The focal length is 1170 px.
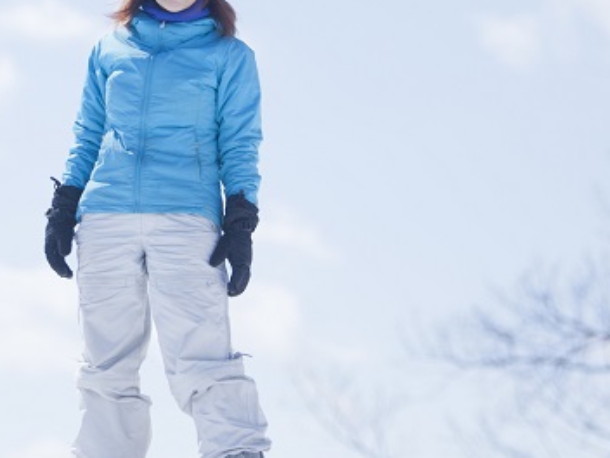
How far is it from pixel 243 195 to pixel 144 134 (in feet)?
1.24

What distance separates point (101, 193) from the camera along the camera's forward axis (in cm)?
376

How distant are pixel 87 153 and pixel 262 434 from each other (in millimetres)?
1138

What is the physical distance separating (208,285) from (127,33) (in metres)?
0.94

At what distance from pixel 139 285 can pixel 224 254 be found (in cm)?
31

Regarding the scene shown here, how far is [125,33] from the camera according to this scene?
3950 millimetres

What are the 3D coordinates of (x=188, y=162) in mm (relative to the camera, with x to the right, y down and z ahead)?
(-375, -214, 3745)

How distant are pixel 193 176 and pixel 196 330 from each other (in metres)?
0.49

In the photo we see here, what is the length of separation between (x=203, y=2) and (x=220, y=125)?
0.47 meters

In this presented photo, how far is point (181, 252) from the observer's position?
3672 millimetres

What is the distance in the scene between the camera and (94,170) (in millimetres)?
3816

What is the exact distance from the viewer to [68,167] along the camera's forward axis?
3990 millimetres

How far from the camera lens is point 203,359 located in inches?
144

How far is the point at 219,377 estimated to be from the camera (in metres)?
3.64

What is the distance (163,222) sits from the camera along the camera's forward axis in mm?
3675

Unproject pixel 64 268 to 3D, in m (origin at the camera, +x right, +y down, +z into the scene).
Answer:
(-0.81, 0.13, 3.91)

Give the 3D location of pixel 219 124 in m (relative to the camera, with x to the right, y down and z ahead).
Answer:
(-0.28, -0.34, 3.83)

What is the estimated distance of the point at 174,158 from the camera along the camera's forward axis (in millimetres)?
3732
